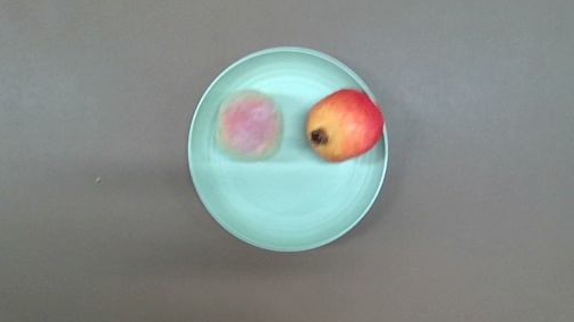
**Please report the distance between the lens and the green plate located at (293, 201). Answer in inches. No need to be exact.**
Its depth is about 21 in.

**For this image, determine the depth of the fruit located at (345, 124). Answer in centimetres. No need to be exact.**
I'd say 44 cm.

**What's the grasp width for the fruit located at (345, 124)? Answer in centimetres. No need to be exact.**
About 8 cm.

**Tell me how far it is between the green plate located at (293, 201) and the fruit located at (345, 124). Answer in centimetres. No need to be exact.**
Approximately 13 cm.

